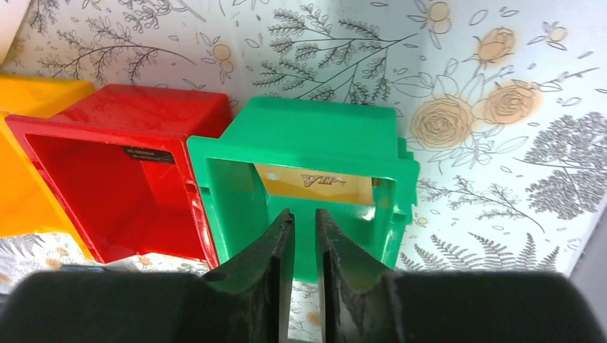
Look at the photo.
depth offset the surface at (x=36, y=197) relative to the surface at (x=524, y=150) - 5 inches.
camera-to-surface at (x=346, y=43) distance - 8 inches.
the surface at (x=188, y=172) ↔ the surface at (x=486, y=89) distance - 7 inches.
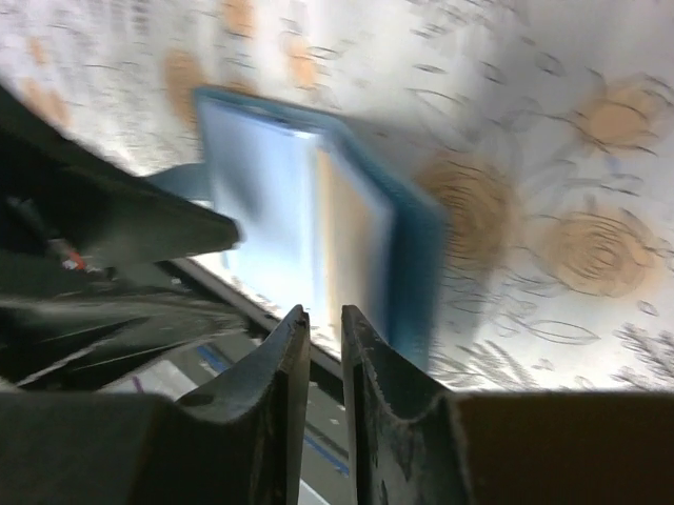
camera-to-surface at (x=297, y=250) distance - 8 inches.
the surface at (x=126, y=229) ↔ the surface at (x=297, y=250) distance - 3 inches.
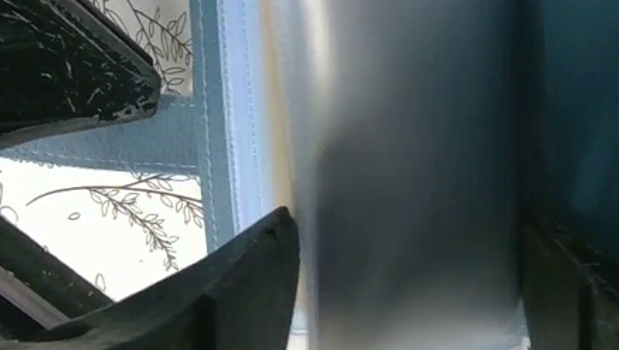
camera-to-surface at (x=186, y=101) distance - 7 inches.
the surface at (x=186, y=101) ↔ the surface at (x=230, y=308) distance - 3 inches.
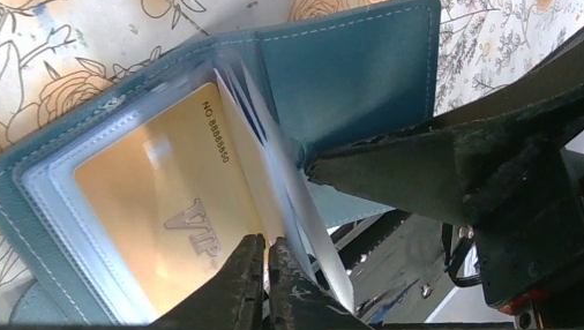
camera-to-surface at (x=267, y=157) distance - 6 inches.
the surface at (x=558, y=272) ↔ the surface at (x=37, y=223) distance - 6 inches.
